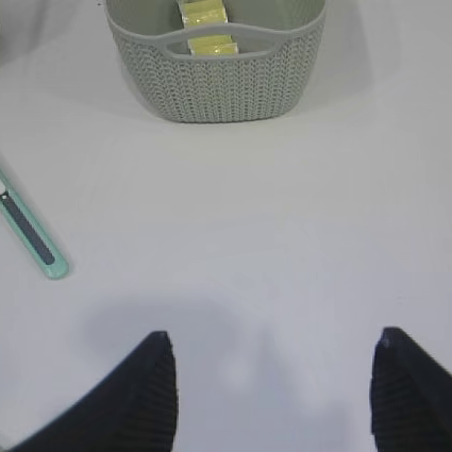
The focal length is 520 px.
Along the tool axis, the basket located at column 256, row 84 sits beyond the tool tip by 28cm.
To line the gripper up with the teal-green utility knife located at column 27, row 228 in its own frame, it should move 16cm left and 7cm down.
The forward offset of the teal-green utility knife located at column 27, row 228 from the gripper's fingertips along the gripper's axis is 23cm.
